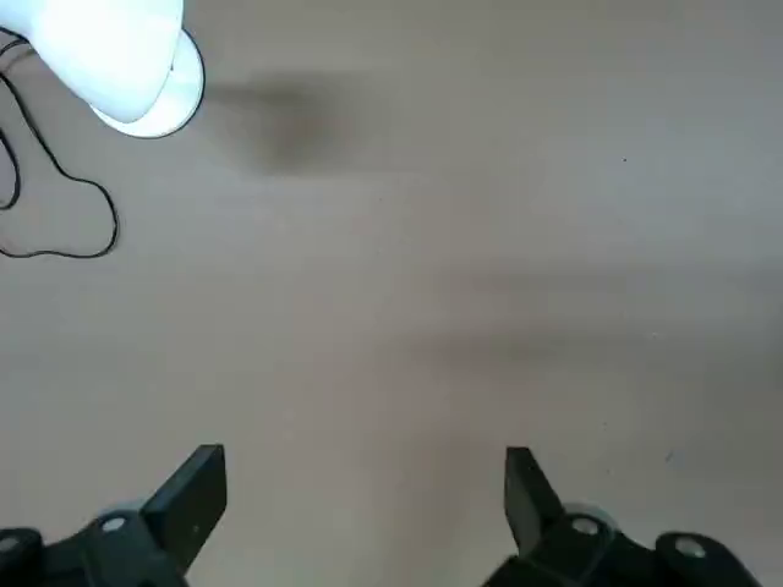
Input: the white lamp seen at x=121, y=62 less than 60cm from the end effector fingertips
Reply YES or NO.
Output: YES.
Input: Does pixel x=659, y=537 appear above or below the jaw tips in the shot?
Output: Below.
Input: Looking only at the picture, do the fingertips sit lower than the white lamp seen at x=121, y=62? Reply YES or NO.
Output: YES.
